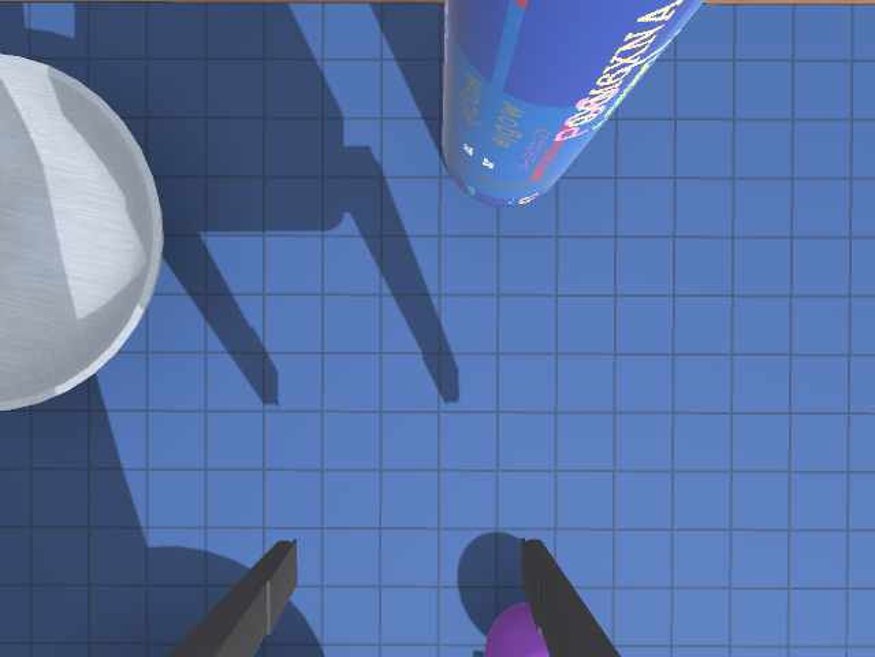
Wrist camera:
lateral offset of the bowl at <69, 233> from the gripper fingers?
left: 14.7 centimetres
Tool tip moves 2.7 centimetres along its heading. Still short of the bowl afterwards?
yep
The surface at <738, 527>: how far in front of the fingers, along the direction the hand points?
5.6 centimetres
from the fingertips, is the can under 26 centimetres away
yep
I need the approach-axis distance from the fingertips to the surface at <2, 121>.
4.0 centimetres
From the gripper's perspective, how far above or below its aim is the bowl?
up: 11.2 centimetres
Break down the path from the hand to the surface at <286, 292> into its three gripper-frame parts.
left: 5.7 centimetres / up: 8.7 centimetres / forward: 5.5 centimetres
